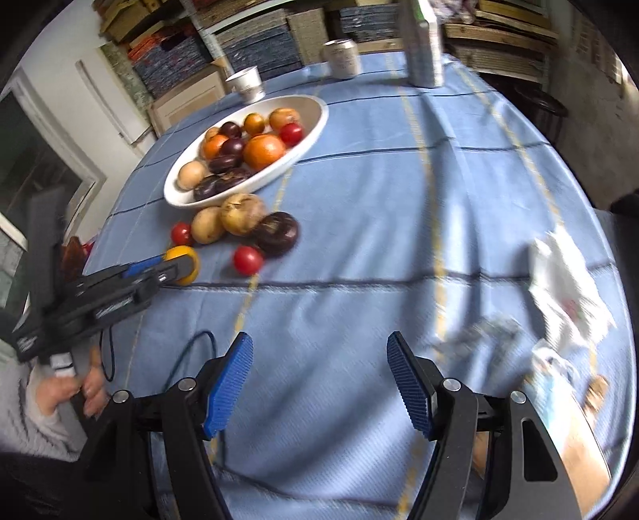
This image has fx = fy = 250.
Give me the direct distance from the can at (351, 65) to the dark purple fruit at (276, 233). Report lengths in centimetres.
42.4 cm
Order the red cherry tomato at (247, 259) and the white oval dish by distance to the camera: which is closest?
The red cherry tomato
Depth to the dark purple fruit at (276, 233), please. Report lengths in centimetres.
20.4 cm
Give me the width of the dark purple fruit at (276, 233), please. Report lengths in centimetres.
4.0 cm
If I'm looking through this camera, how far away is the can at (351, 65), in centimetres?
36.1 cm
